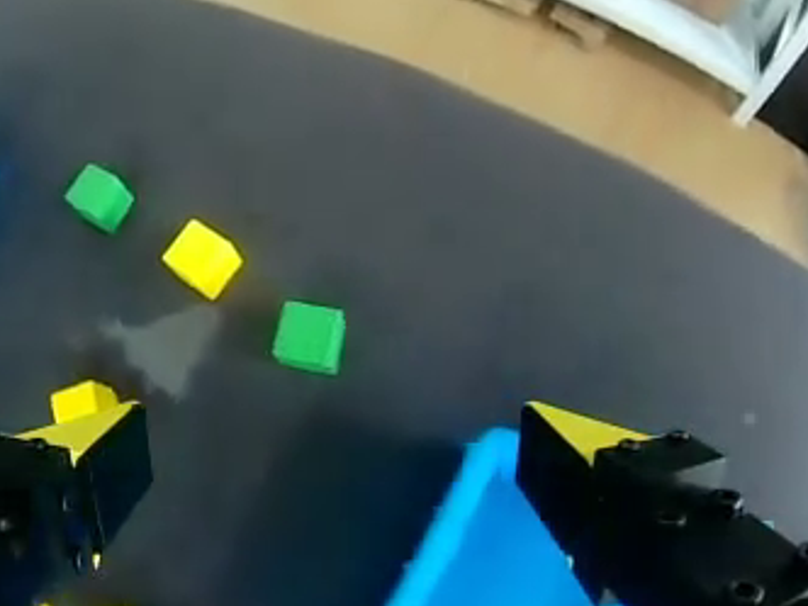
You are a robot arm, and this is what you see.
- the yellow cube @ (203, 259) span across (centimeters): 3.9
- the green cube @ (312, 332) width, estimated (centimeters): 3.4
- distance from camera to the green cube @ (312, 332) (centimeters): 25.8
